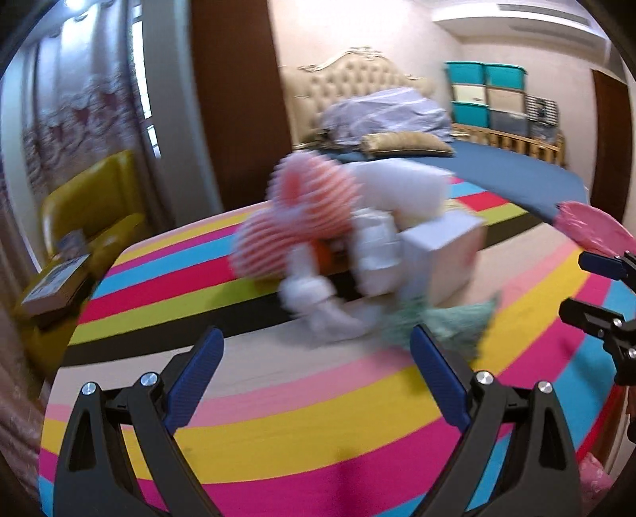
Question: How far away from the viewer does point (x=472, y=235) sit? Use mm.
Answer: Around 187 millimeters.

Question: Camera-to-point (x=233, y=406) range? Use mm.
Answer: That's 151 millimeters.

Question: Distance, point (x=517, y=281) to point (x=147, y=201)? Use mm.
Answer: The distance is about 1850 millimeters.

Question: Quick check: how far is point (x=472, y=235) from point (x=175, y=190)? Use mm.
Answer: It's about 1589 millimeters.

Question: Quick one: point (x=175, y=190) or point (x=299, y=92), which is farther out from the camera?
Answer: Point (x=299, y=92).

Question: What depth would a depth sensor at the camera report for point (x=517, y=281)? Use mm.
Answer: Maybe 204 millimeters.

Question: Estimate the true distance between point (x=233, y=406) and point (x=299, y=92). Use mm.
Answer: Roughly 2068 millimeters.

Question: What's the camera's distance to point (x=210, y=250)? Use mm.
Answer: Depth: 358 millimeters.

